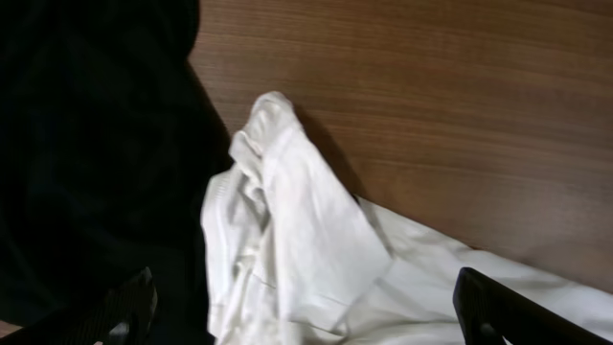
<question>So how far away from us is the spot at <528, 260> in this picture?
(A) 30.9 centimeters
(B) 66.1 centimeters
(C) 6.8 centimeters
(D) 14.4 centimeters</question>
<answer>A</answer>
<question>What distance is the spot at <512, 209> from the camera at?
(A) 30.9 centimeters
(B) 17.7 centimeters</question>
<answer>A</answer>
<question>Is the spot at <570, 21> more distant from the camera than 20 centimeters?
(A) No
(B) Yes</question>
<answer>B</answer>
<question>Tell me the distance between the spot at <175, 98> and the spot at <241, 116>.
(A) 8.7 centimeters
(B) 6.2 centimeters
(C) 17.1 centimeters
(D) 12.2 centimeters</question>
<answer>B</answer>
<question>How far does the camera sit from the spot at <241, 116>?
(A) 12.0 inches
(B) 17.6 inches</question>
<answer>A</answer>
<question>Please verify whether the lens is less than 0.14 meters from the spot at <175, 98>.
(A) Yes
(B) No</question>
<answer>B</answer>
